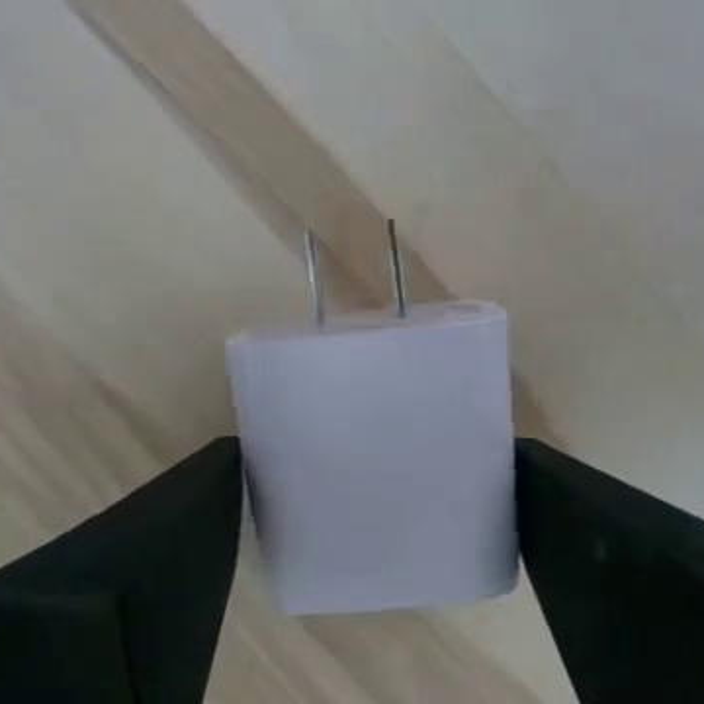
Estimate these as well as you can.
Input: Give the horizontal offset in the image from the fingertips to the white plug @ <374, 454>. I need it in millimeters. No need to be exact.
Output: 3 to the left
